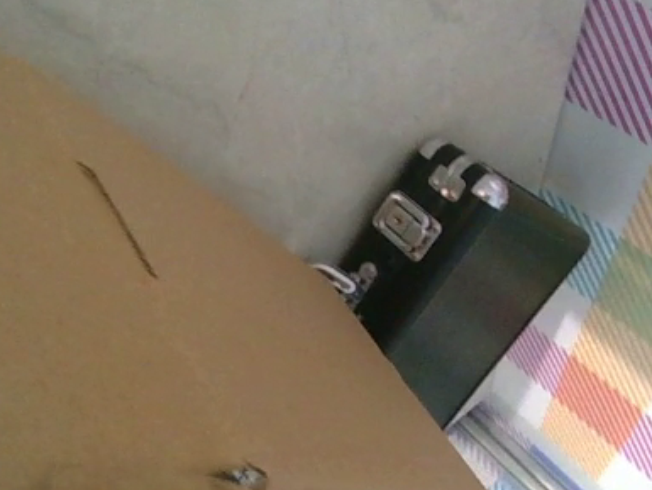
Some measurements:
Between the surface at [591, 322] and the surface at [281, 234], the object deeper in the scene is the surface at [591, 322].
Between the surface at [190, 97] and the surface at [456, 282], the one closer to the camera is the surface at [190, 97].
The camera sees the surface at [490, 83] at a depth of 16.6 inches.
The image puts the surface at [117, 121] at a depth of 10.7 inches.
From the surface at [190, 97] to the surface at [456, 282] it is 7.7 inches.
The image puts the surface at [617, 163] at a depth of 19.3 inches.
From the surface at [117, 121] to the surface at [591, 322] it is 19.0 inches.
